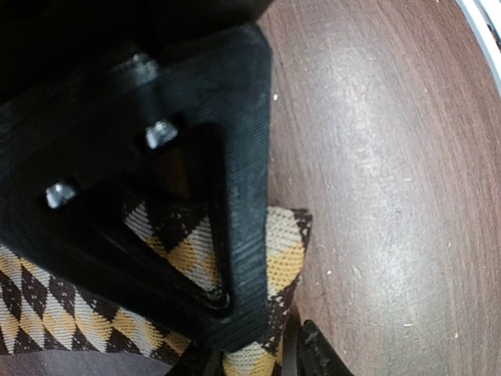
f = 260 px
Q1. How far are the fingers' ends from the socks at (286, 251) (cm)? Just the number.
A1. 4.2

